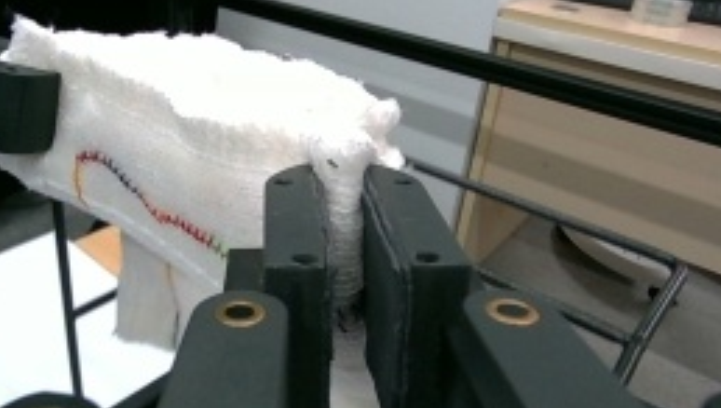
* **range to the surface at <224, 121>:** 13cm
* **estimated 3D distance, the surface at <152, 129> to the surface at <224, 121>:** 3cm
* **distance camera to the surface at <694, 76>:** 114cm
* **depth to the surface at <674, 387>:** 146cm
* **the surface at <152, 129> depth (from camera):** 15cm
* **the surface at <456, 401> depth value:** 8cm
